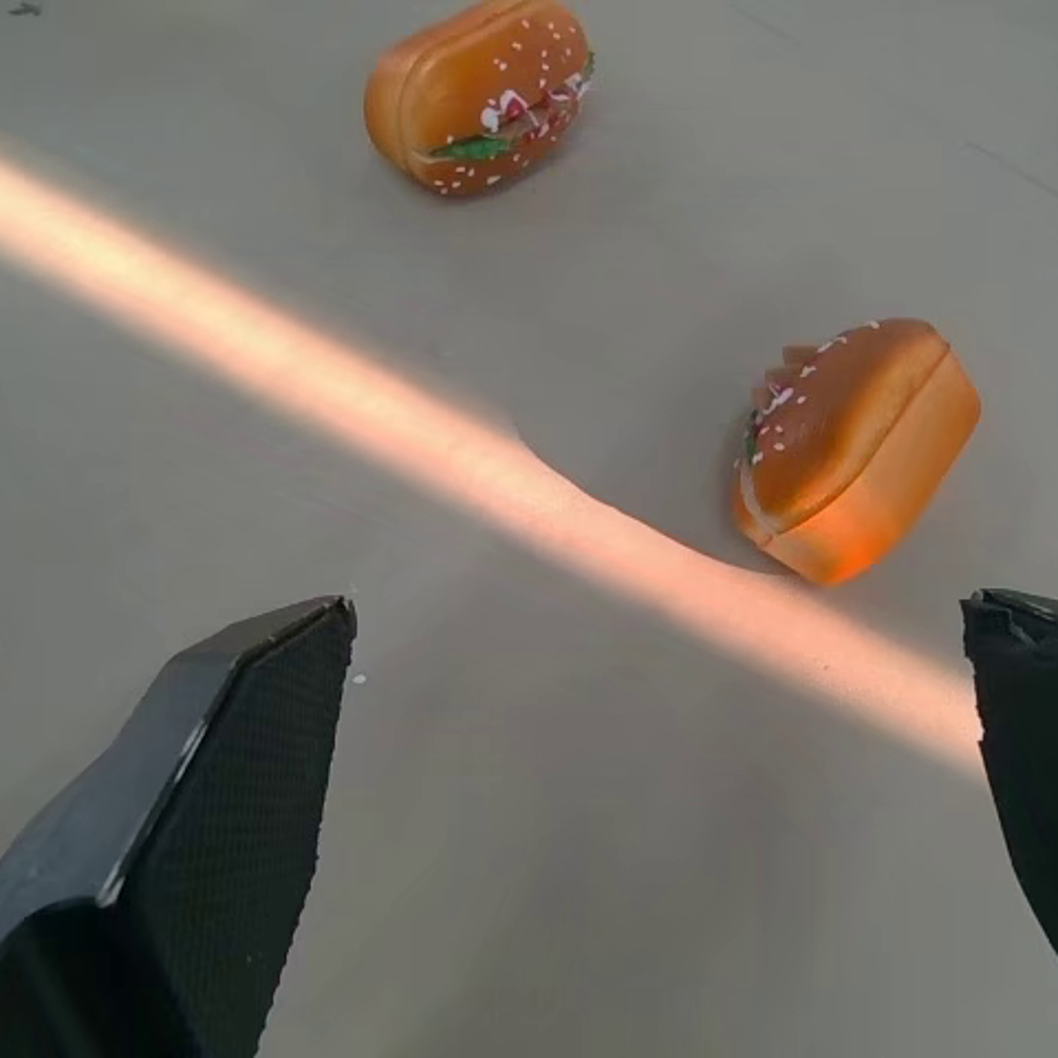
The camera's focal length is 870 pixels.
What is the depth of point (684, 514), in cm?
22.7
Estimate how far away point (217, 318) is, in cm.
23.2
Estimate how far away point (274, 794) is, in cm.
7.7
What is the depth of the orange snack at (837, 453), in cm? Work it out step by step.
Physical size ≈ 7.2 cm
Edges: (773, 554), (922, 322)
Apparent size = √((922 − 773)² + (554 − 322)²) = 276 px
Depth = focal length × physical size / apparent size = 870 × 7.2 / 276 = 22.7 cm
